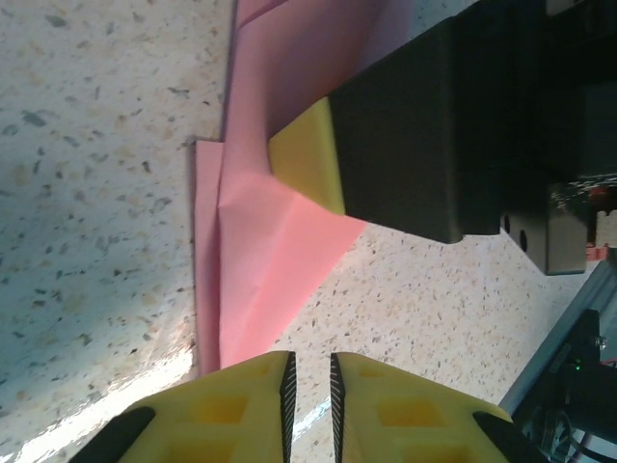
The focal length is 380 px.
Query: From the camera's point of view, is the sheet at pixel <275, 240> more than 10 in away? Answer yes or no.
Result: No.
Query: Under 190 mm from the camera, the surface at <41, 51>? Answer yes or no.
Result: Yes.
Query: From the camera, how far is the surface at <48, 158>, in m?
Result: 0.098 m.
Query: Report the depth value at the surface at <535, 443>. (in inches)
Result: 12.4 in.
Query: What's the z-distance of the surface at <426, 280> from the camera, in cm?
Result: 21.1 cm.
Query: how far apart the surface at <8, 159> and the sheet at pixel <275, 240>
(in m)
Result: 0.084 m.
